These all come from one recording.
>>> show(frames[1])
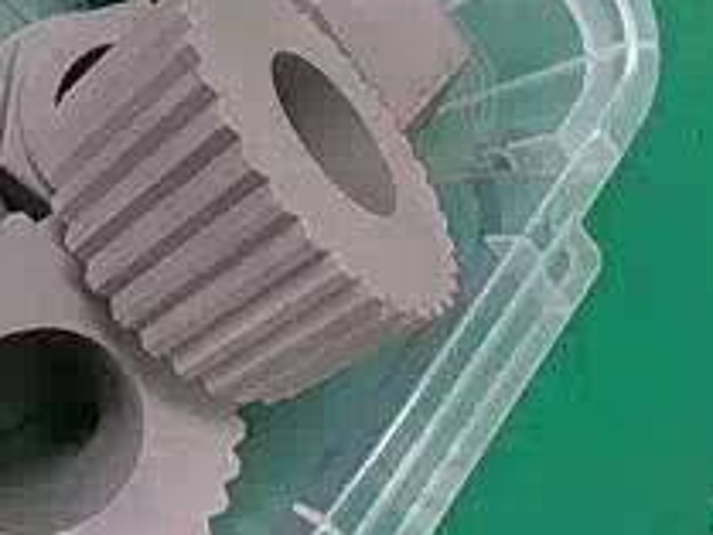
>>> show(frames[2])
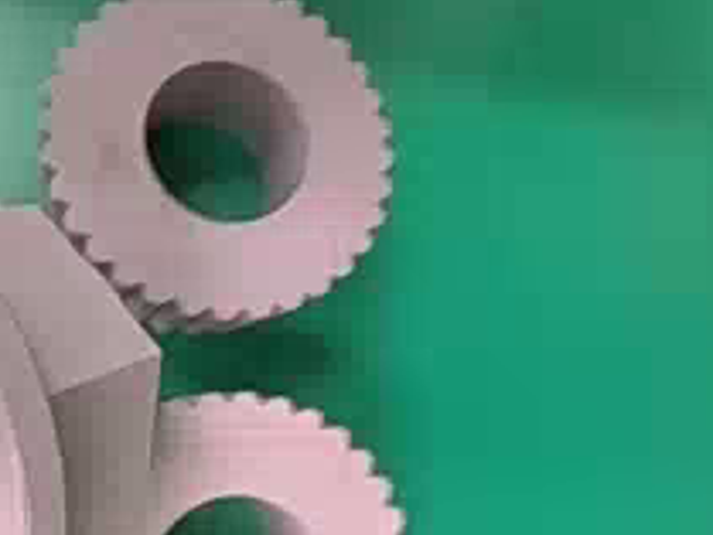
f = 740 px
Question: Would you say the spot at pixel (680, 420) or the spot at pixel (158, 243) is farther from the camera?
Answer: the spot at pixel (680, 420)

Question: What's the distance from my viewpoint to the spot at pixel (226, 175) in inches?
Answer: 10.2 inches

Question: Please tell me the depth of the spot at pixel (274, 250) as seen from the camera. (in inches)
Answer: 8.4 inches

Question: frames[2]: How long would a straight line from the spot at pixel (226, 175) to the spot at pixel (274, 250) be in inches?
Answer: 2.3 inches

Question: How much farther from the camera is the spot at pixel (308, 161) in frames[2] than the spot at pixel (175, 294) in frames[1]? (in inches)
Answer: 2.5 inches

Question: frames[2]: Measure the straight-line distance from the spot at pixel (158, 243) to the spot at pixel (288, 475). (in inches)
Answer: 2.9 inches

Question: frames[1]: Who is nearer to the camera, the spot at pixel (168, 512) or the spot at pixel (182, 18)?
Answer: the spot at pixel (182, 18)

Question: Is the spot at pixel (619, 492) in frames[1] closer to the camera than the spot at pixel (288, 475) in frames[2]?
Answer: no

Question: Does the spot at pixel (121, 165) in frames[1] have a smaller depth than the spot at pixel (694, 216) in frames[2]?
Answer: yes

